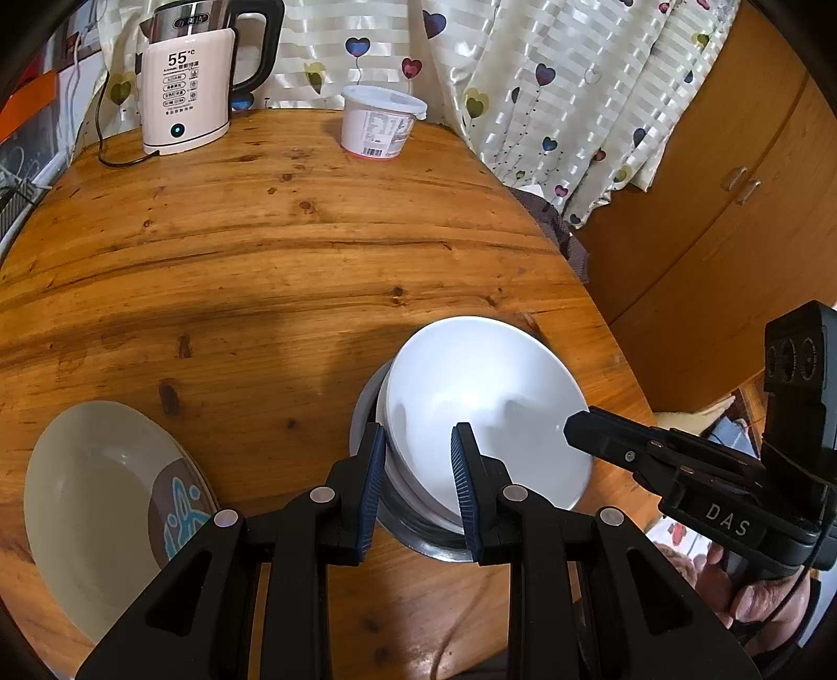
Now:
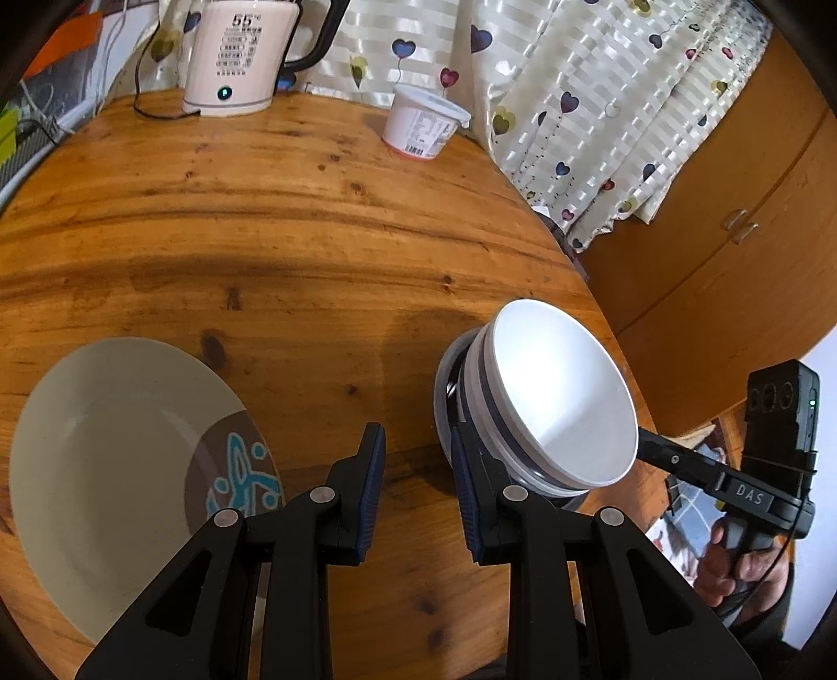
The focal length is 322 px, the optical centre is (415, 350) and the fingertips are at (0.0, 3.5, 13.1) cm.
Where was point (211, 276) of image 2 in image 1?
[165, 327]
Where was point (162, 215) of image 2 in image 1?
[123, 270]
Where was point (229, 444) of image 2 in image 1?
[173, 487]
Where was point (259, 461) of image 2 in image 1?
[195, 501]
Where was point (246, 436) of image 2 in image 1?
[185, 480]
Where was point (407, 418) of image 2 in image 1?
[343, 447]
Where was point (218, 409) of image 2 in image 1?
[164, 457]
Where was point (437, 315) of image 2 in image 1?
[383, 333]
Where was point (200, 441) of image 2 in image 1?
[154, 484]
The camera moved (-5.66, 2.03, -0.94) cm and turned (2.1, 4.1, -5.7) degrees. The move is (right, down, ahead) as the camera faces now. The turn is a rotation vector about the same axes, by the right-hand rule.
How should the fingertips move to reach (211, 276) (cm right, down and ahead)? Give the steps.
Match in image 1: (165, 327)
Lens distortion: too large to triangulate
Depth by eye ~ 18.0 cm
Right of the camera ~ -13.7 cm
Down from the camera ~ -5.0 cm
Offset = (right, down, depth) - fingertips = (-13.7, -5.0, 18.0) - (0.0, 3.5, 13.1) = (-13.7, -8.5, 4.9) cm
Would the fingertips close on that exact spot? no
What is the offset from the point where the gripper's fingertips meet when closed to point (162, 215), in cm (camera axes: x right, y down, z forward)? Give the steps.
Match in image 1: (123, 270)
Lens distortion: too large to triangulate
Depth by eye ~ 18.2 cm
Right of the camera ~ -20.5 cm
Down from the camera ~ -10.9 cm
Offset = (right, down, depth) - fingertips = (-20.5, -10.9, 18.2) - (0.0, 3.5, 13.1) = (-20.5, -14.4, 5.1) cm
Would the fingertips close on that exact spot? no
